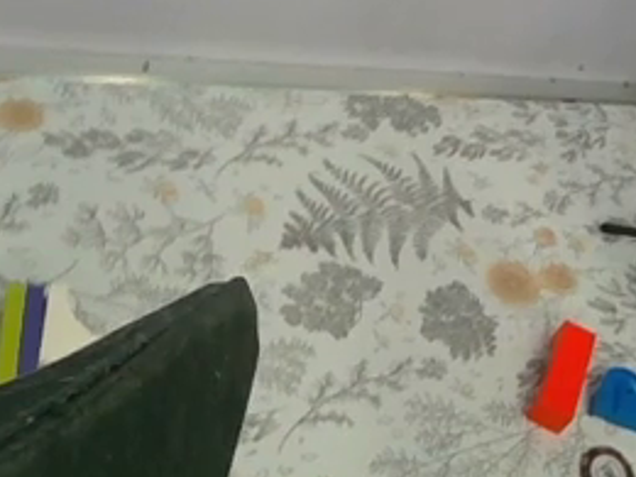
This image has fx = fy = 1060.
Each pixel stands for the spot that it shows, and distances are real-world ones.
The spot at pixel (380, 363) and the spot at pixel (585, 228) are 22.3cm apart.
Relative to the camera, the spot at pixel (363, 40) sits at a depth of 83.8cm.
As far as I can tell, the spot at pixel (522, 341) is 74.1cm from the camera.
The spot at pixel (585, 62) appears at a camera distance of 91.6cm.
